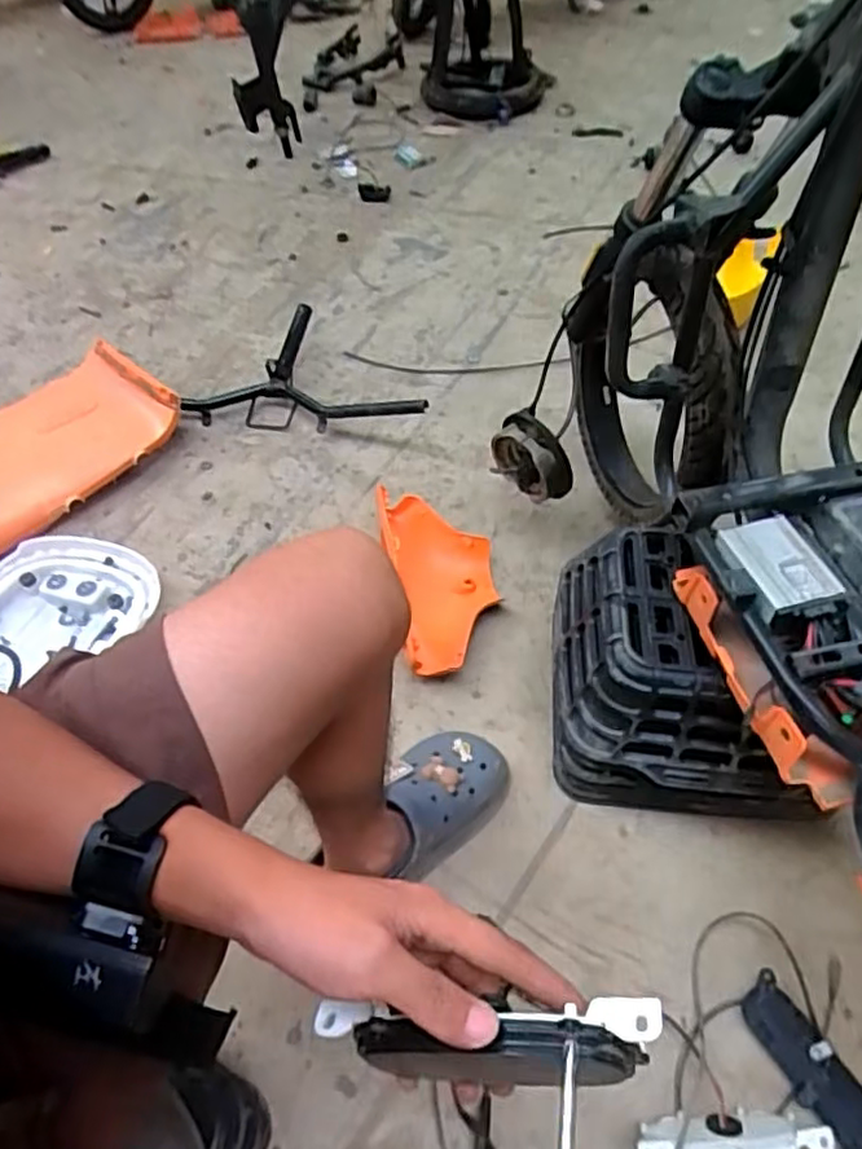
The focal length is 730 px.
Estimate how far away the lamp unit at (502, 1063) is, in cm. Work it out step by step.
Edges: (314, 1030), (662, 1030)
Real size ≈ 15.3 cm
Apparent size = 662 - 314 = 348 px
Depth = focal length × real size / apparent size = 730 × 15.3 / 348 = 32.1 cm
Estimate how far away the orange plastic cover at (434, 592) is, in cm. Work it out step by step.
Edges: (414, 494), (454, 673)
Real size ≈ 24.7 cm
Apparent size = √((454 - 414)² + (673 - 494)²) = 183 px
Depth = focal length × real size / apparent size = 730 × 24.7 / 183 = 98.5 cm
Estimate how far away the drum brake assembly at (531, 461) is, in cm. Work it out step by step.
Edges: (502, 424), (570, 491)
Real size ≈ 12.4 cm
Apparent size = √((570 - 502)² + (491 - 424)²) = 95 px
Depth = focal length × real size / apparent size = 730 × 12.4 / 95 = 95.3 cm
